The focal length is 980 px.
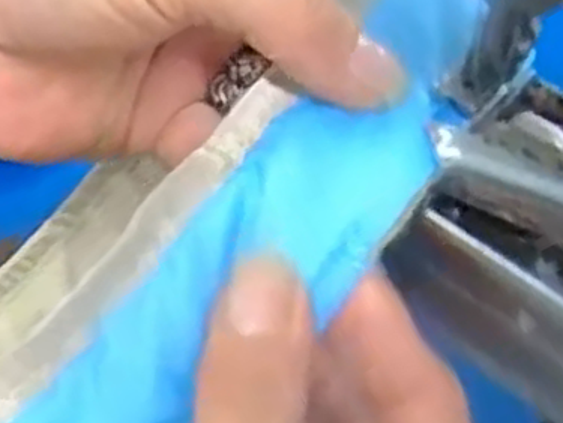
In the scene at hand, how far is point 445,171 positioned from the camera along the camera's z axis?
0.223 meters

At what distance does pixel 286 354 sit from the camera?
207 millimetres

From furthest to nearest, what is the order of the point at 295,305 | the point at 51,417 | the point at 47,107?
the point at 47,107 → the point at 295,305 → the point at 51,417

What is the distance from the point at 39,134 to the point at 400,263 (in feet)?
0.318

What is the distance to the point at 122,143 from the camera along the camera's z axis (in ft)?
0.858

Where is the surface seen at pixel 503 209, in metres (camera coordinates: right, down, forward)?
(0.049, 0.000, 0.221)

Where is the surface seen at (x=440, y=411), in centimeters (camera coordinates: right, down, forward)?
(3.5, 4.5, 21.9)

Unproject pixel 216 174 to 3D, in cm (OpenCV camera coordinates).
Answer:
(-1.5, -0.9, 22.9)

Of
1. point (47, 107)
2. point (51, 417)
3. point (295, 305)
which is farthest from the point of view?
point (47, 107)

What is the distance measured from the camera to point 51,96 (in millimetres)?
241

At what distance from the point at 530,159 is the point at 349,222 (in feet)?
0.138

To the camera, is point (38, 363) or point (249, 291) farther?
point (249, 291)

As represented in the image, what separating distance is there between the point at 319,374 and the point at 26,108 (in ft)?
0.310

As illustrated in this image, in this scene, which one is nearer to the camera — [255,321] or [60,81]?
[255,321]

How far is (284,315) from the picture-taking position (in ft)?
0.693

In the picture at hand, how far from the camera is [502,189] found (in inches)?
8.60

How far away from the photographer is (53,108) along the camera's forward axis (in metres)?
0.242

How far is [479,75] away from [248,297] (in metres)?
0.076

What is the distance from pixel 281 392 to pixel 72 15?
0.094 metres

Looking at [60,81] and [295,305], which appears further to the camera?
[60,81]

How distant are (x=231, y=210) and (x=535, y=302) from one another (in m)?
0.073

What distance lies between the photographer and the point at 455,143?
22.5 cm

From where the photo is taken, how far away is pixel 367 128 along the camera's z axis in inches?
9.27
